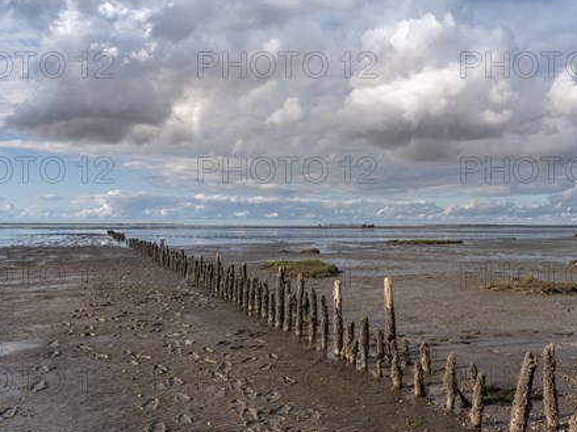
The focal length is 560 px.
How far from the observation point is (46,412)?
11388 mm

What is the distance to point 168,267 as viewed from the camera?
43166mm

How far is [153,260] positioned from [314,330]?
34.8m

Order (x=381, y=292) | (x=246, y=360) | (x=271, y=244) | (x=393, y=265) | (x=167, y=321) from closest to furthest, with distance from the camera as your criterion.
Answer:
(x=246, y=360), (x=167, y=321), (x=381, y=292), (x=393, y=265), (x=271, y=244)

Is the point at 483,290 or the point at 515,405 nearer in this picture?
the point at 515,405

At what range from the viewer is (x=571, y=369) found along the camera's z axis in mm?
13845

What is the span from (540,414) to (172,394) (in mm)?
7685

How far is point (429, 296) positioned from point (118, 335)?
14515 mm

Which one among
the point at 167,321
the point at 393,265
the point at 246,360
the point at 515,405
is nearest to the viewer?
the point at 515,405

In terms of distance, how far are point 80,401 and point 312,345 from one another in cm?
704

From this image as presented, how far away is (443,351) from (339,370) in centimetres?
363

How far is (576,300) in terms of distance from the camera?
24.7m

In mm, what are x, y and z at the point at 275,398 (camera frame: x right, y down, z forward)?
(-272, 3951, 12125)

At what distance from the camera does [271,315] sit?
20610 mm

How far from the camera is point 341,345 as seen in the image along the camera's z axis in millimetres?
15556

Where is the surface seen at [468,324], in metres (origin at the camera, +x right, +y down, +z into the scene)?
(6.42, 3.90, 19.49)

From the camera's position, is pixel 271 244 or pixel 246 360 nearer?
pixel 246 360

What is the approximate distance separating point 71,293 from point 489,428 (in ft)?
75.9

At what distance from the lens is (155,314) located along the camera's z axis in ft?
73.4

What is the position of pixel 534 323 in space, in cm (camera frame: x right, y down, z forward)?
(892, 392, 1968)

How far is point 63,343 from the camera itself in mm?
17480

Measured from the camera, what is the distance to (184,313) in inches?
901

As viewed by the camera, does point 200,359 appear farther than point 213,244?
No
